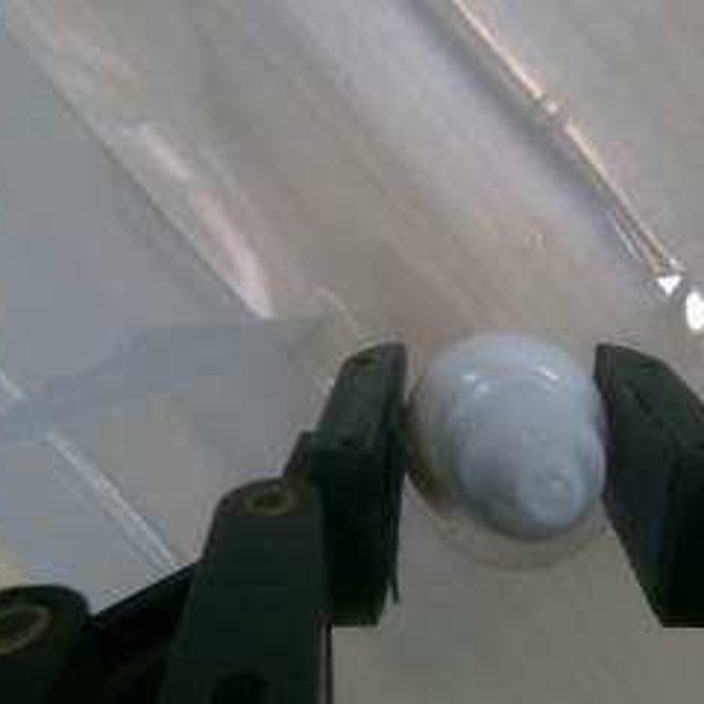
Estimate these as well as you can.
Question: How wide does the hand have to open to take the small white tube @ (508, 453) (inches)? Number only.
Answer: 1.1

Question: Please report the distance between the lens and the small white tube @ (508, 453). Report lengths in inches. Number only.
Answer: 3.1

